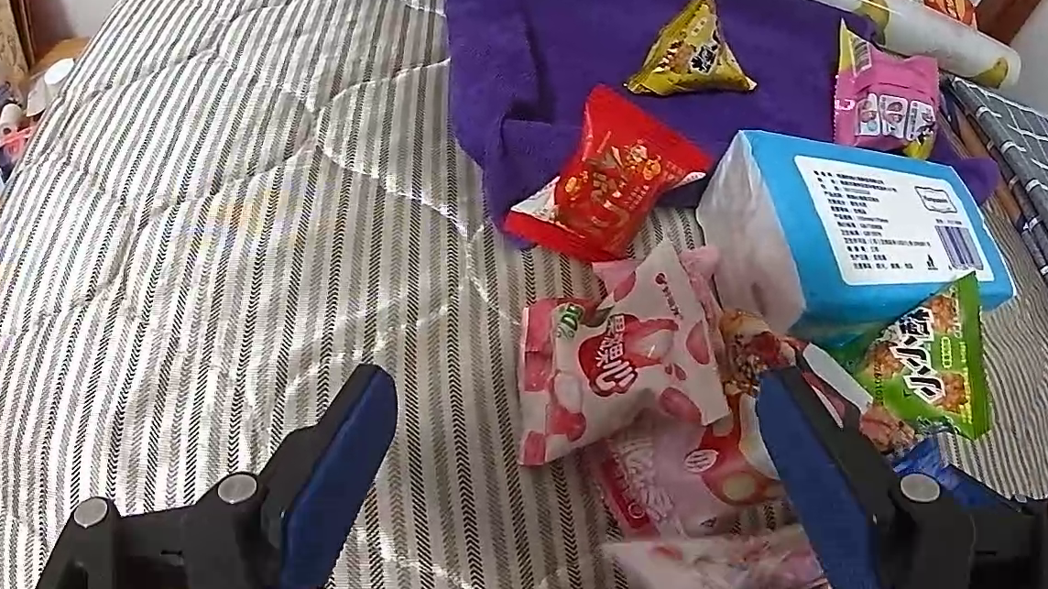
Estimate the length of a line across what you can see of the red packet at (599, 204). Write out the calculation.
True span ≈ 6.7 cm
Opposite edges: (564, 256), (657, 120)
Span in the image = √((657 - 564)² + (256 - 120)²) = 165 px
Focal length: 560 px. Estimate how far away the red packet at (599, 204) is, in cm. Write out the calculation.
Distance = focal length · true span / span in the image = 560 · 6.7 / 165 = 22.7 cm
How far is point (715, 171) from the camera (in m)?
0.252
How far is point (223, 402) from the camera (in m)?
0.161
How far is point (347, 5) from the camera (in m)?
0.311
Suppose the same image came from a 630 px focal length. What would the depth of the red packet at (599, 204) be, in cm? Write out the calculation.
Distance = focal length · true span / span in the image = 630 · 6.7 / 165 = 25.6 cm
